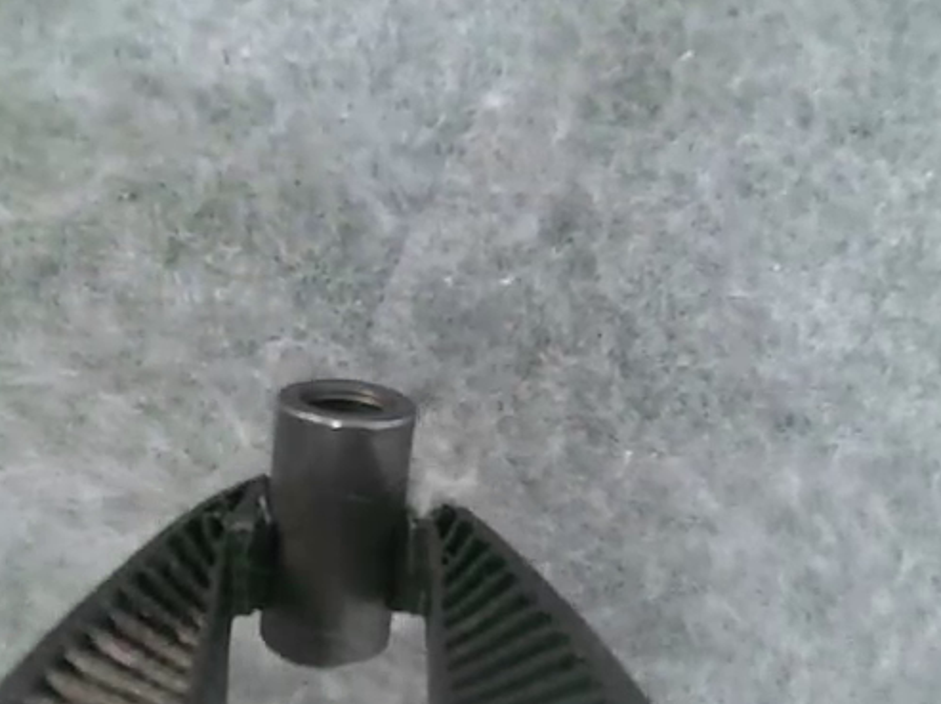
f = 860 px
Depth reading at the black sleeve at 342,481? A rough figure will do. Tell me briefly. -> Around 12 cm.
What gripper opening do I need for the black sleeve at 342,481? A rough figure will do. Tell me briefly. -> roughly 2 cm
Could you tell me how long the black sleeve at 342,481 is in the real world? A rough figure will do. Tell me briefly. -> That's around 4 cm.
